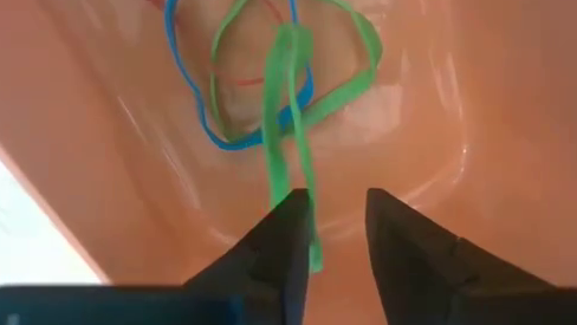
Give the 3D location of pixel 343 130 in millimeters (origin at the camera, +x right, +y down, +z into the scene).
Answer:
(21, -12, 144)

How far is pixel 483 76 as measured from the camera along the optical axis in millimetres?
125

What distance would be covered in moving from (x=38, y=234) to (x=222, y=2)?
0.124 meters

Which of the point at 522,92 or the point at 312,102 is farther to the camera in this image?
the point at 312,102

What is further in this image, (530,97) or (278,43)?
(278,43)

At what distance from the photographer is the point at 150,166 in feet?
0.465

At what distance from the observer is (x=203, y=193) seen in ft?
0.502

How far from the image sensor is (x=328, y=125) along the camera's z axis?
5.60 inches

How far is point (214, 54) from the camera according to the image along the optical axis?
128 mm

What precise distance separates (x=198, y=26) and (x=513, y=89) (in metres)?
0.099

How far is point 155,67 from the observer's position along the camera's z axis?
129 millimetres

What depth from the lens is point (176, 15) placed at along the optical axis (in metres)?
0.121

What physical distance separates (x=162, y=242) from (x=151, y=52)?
0.218 ft

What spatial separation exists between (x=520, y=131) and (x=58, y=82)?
0.453 ft

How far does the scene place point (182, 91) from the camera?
133mm

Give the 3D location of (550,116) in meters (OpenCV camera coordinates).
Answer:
(0.069, -0.012, 0.100)

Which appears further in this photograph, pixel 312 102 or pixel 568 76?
pixel 312 102

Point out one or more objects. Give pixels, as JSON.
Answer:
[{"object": "blue band", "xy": [190, 65]}, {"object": "green rubber band", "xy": [292, 89]}]
